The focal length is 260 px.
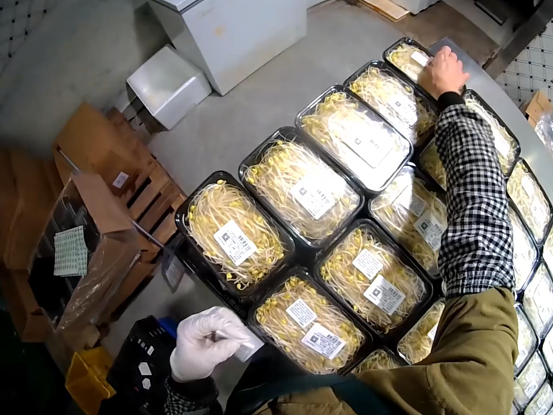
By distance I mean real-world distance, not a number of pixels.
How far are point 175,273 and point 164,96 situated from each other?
3.677ft

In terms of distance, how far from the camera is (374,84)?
1.345ft

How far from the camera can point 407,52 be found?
1.354 ft

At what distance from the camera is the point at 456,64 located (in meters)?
0.34

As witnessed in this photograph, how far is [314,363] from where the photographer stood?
0.35 m

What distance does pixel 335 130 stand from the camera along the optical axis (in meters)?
0.39

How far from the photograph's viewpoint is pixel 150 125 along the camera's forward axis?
1689mm

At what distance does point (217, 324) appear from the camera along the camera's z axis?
24.0 centimetres

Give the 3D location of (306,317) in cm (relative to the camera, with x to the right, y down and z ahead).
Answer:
(4.2, 16.6, 35.6)

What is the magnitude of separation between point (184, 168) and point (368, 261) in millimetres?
1527

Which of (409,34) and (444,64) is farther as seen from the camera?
(409,34)

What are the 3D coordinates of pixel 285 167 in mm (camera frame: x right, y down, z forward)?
(13, -61, 390)

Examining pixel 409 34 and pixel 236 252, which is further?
pixel 409 34

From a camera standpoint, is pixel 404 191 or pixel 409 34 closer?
pixel 404 191

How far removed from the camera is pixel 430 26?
5.227ft

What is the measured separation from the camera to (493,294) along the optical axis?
165mm

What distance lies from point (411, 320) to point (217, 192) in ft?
1.24

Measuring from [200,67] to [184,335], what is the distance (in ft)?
5.48

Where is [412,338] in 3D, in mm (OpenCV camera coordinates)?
(217, 212, 329)

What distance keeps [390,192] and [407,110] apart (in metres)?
0.16

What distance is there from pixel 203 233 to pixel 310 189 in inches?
7.07
